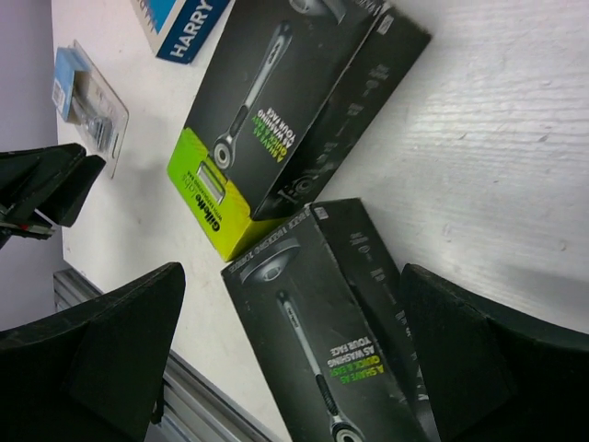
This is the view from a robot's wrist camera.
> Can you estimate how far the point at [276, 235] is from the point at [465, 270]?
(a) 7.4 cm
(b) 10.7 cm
(b)
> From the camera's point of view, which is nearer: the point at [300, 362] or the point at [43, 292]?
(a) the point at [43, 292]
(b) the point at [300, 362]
(b)
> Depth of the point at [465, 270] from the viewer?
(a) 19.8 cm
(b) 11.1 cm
(a)
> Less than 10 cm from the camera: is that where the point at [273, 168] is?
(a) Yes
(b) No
(b)
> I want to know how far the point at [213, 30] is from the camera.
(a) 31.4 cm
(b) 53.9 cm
(a)
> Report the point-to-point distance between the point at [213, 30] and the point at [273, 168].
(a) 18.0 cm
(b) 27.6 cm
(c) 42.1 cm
(a)
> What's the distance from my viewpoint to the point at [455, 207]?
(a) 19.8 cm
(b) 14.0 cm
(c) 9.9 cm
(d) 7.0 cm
(a)
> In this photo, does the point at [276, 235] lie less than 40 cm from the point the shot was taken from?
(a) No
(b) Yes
(b)
